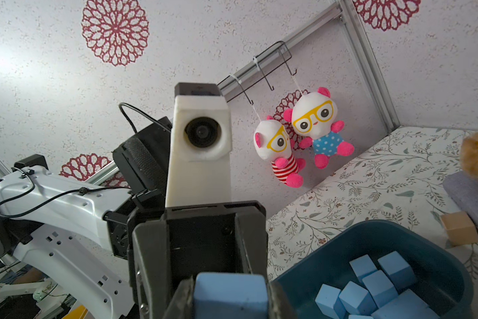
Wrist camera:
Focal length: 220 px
L/R of the blue block at [330, 304] w.r.t. gripper: Right
approach-axis distance from fingertips to the blue block at [330, 304]: 14 centimeters
